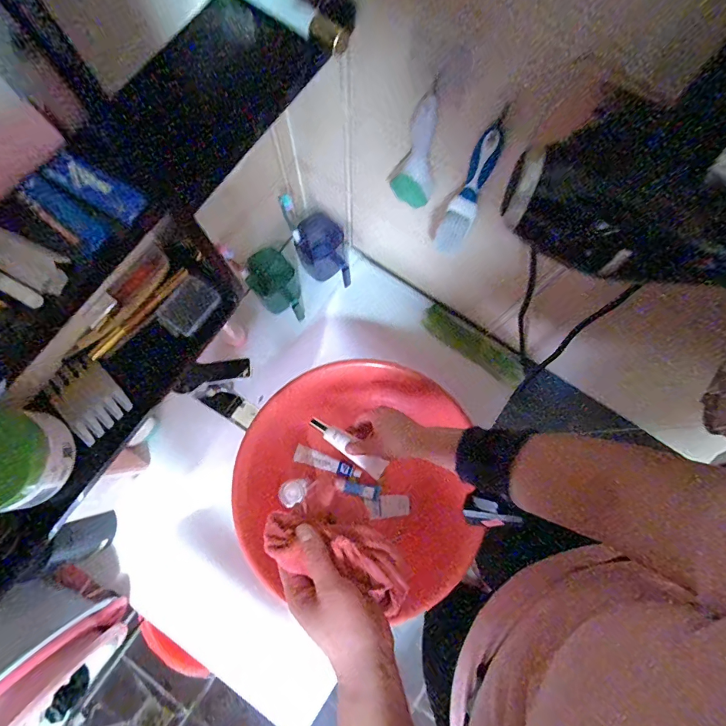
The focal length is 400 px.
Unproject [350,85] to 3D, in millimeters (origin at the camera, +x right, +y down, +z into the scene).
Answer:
(-14, -299, 434)

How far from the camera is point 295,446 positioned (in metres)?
0.694

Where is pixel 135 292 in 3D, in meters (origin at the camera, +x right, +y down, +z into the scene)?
(-0.247, -0.076, 0.438)

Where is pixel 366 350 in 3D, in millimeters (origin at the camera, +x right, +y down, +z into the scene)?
(8, -26, 823)

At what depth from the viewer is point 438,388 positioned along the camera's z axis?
61.5cm

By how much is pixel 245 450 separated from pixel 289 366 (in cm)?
24.4

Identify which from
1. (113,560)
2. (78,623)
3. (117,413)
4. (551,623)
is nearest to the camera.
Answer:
(551,623)

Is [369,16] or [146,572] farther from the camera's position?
[146,572]

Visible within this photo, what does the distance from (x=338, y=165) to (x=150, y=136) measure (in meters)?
0.296

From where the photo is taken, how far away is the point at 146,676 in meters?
1.425

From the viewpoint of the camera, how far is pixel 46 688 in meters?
0.519

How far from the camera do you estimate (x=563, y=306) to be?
0.551 metres

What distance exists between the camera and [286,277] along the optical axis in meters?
0.697

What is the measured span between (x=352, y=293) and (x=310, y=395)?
0.252 m

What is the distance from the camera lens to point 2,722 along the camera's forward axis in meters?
0.442

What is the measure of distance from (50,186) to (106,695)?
181.9cm

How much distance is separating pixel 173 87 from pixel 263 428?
1.364 ft

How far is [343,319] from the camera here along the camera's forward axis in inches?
31.52

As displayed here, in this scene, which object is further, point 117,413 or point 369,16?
point 117,413

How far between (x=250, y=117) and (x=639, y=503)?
18.23 inches

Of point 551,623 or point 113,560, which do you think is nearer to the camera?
point 551,623

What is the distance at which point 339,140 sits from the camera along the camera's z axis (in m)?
0.524

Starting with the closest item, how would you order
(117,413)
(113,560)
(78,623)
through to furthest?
(117,413) → (78,623) → (113,560)
